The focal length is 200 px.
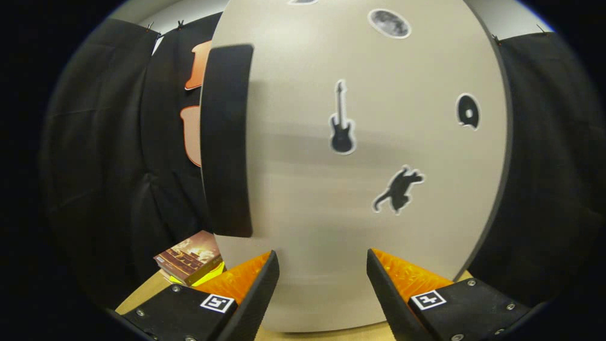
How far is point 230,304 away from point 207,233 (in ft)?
2.29

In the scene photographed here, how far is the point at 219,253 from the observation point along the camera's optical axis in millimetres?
540

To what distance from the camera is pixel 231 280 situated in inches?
3.81

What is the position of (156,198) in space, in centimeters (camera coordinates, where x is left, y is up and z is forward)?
(72.7, -15.1, 77.0)

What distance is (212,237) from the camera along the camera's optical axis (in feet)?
2.05

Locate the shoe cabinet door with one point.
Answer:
(354,146)

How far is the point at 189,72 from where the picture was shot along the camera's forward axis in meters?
0.72

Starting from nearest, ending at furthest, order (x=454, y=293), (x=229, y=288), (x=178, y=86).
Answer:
1. (x=454, y=293)
2. (x=229, y=288)
3. (x=178, y=86)

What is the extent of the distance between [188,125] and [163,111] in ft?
0.61

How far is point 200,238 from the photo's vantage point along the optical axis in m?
0.61

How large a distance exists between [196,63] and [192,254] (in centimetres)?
91.7

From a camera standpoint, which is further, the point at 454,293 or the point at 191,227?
the point at 191,227

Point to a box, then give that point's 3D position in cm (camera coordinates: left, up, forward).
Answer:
[192, 257], at (35.6, -30.6, 49.3)

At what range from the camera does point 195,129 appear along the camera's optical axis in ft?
2.49

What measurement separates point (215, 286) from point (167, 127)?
962mm

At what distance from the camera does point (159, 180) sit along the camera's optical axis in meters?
0.77

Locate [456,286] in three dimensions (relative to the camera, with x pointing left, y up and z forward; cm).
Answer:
(-7.1, -6.4, 5.5)

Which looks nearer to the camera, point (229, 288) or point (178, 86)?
point (229, 288)

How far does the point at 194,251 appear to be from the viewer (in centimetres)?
52.2
